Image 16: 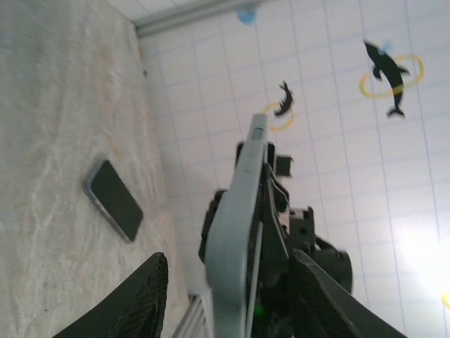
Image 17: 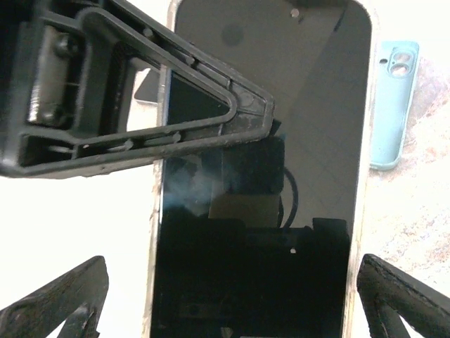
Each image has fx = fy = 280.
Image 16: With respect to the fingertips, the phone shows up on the left side of the frame.
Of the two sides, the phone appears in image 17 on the right.
